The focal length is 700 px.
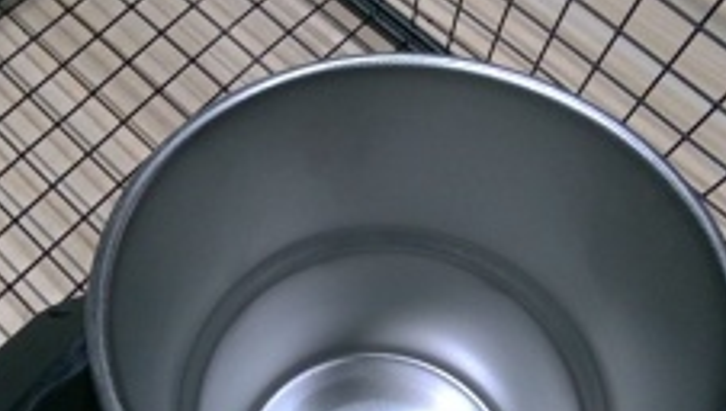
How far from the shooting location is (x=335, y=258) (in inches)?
4.42

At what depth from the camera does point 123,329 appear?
7.6 centimetres

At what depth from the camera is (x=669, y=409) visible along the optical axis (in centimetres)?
8.5

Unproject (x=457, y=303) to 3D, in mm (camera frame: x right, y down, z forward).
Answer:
(16, 17, 117)

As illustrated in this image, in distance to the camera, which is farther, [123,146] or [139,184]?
[123,146]

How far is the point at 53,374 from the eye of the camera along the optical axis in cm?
6.3

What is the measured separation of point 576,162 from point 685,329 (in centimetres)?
2.5

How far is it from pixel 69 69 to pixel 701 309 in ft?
0.593

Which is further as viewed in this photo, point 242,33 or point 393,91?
point 242,33

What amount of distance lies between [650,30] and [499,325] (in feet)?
0.450

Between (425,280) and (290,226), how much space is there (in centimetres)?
2.7

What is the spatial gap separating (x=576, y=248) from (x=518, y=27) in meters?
0.127

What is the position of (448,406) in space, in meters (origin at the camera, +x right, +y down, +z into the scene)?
(0.015, 0.036, 0.124)

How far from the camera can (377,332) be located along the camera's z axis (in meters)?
0.123

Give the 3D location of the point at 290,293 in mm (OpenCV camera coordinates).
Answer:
(-12, 14, 112)

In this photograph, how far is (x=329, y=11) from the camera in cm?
21.3

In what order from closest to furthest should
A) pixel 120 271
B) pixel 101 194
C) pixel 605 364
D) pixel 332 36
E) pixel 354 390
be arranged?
1. pixel 120 271
2. pixel 605 364
3. pixel 354 390
4. pixel 101 194
5. pixel 332 36

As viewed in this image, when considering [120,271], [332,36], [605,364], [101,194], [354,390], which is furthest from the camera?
[332,36]

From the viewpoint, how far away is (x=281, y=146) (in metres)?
0.095

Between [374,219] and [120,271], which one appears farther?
[374,219]

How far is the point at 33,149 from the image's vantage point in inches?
7.58

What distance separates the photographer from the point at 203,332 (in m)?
0.099

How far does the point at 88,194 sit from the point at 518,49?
123mm
